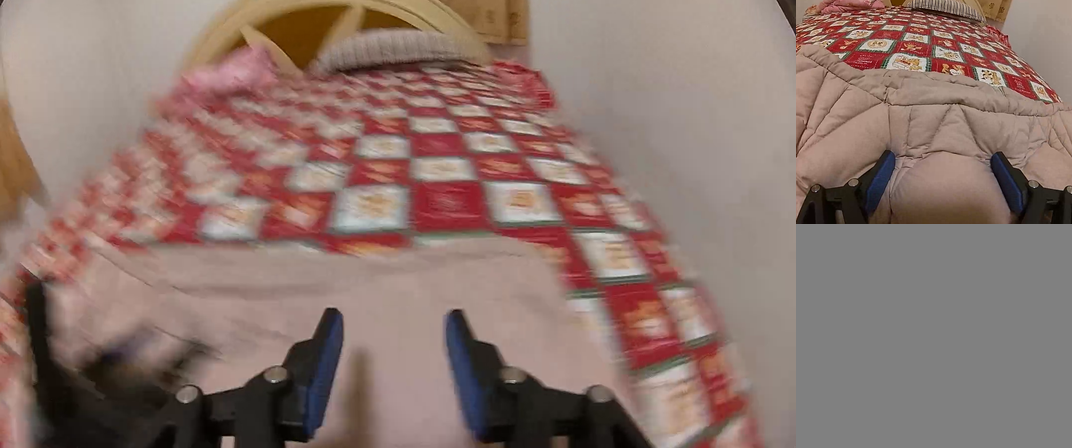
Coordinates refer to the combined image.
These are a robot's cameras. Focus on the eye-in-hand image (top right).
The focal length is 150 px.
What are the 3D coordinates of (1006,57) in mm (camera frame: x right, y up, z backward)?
(268, 206, -472)

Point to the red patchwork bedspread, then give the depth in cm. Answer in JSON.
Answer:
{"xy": [917, 44], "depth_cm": 34.0}

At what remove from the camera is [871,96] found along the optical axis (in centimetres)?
13.9

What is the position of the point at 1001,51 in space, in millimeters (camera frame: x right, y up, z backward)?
(270, 245, -511)

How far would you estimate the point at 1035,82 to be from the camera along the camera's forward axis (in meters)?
0.372

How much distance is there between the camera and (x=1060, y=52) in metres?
0.945

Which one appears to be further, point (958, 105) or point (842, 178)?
point (958, 105)

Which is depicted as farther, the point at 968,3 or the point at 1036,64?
the point at 1036,64

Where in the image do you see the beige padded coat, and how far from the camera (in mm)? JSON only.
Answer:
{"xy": [917, 121], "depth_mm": 131}

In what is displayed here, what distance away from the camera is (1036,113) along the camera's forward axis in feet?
0.574

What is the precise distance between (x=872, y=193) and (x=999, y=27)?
5.766 ft

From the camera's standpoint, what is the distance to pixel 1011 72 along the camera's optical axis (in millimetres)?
365

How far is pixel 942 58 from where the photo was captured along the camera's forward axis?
308 mm

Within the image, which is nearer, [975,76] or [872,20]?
[975,76]

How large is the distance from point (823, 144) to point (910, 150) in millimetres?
74

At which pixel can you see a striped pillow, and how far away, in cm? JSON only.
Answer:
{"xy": [948, 5], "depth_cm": 88.2}

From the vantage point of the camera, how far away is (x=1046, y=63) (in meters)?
1.158

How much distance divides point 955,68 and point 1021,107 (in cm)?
16.0

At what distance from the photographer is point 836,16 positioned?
0.545 meters

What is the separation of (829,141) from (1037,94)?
0.411 metres
